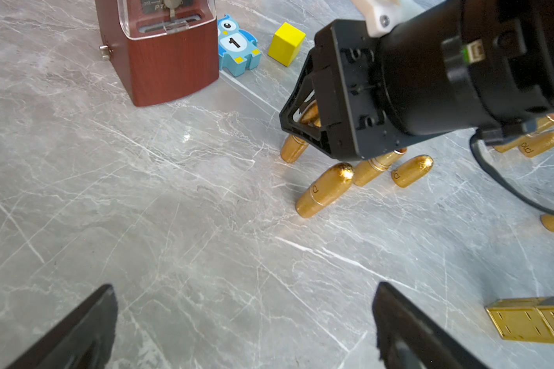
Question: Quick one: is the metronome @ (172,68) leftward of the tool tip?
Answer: Yes

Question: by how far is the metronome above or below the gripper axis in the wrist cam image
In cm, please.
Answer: Up by 4.2 cm

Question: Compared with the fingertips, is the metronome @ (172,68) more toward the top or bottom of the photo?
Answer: Top

